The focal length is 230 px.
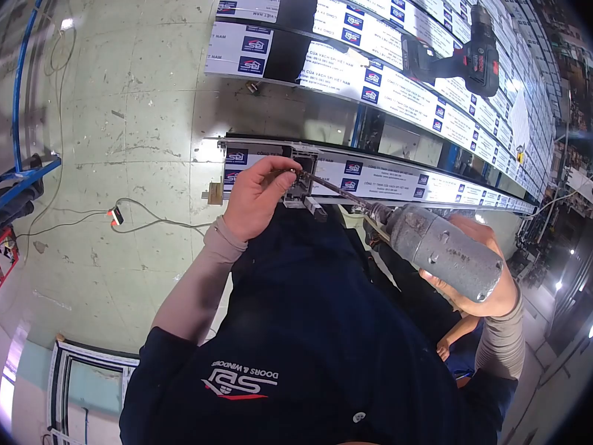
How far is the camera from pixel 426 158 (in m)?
1.617

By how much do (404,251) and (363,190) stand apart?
34.8cm

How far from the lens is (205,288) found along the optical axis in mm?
297

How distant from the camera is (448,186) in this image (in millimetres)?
615

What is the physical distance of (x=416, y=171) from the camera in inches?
21.22

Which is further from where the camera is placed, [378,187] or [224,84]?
[224,84]

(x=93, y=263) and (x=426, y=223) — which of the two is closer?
(x=426, y=223)

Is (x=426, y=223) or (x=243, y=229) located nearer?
(x=426, y=223)

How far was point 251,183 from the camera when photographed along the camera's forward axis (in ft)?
0.960

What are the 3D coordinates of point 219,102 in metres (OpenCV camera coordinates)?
(-0.392, -0.622, 1.014)

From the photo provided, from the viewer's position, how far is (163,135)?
99.2 centimetres

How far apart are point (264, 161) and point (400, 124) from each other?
1.506 metres

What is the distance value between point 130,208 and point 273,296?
1280 mm

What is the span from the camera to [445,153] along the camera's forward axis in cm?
71.7

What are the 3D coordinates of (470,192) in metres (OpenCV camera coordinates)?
(0.669, -0.108, 0.678)

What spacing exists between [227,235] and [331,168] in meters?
0.264

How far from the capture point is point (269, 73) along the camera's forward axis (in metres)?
0.328

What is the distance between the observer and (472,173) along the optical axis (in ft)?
2.696

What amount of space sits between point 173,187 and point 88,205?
0.633 metres

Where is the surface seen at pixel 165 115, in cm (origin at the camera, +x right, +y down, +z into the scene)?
(-67.5, -55.2, 94.1)

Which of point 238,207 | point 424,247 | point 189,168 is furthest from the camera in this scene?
point 189,168

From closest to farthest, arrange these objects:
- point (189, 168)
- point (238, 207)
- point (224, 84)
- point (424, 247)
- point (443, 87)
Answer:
point (424, 247), point (238, 207), point (443, 87), point (224, 84), point (189, 168)

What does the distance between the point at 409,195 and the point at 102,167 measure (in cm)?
147.6
